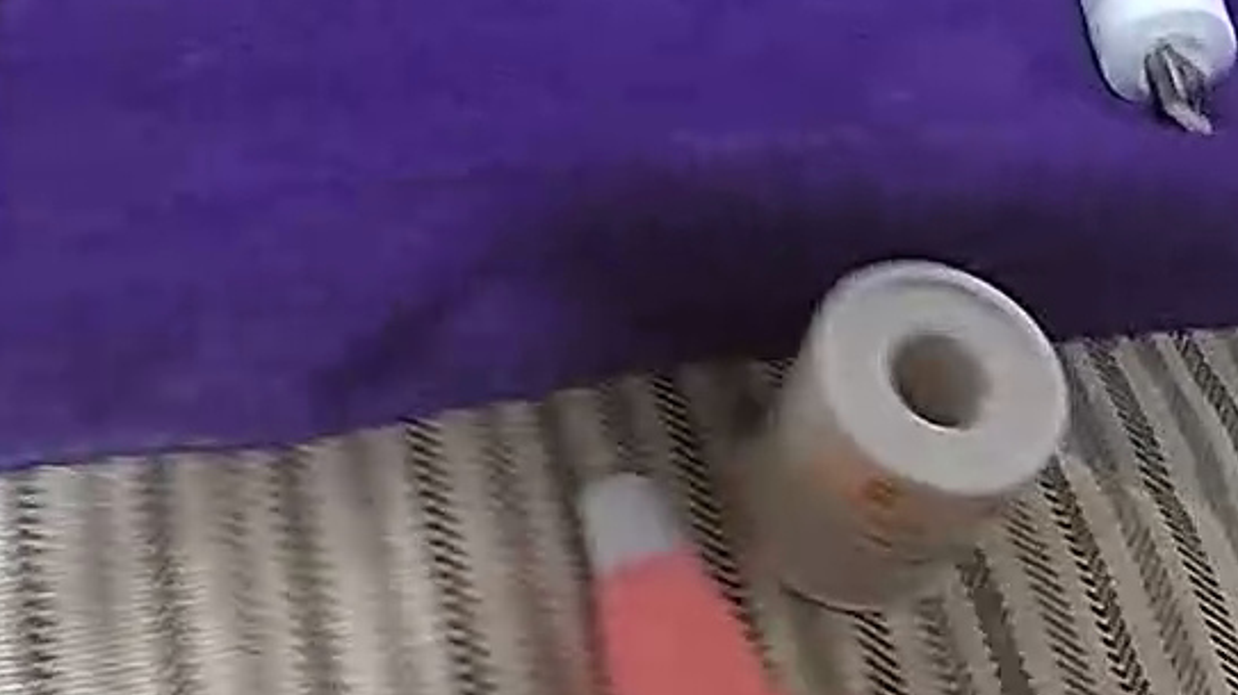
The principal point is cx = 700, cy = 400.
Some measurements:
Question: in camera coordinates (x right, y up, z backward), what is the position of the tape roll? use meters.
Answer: 0.022, 0.000, -0.140

